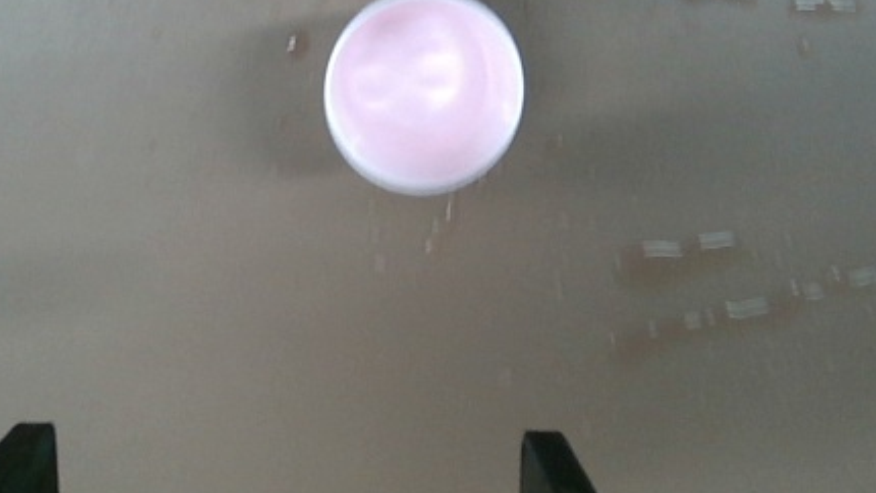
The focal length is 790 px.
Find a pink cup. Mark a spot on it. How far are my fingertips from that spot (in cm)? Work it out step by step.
Where the fingertips would meet: at (290, 474), depth ≈ 16.4 cm
Pink cup: at (426, 74), depth ≈ 30.2 cm
Forward = object depth − fingertip depth = 30.2 − 16.4 = 13.8 cm
Right of the fingertips ≈ 4.3 cm
Down from the fingertips ≈ -10.1 cm
Distance = √(forward² + right² + down²) = √(13.8² + 4.3² + (-10.1)²) = 17.6 cm
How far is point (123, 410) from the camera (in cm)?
42.7
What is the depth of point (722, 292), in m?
0.419
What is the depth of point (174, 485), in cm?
44.0
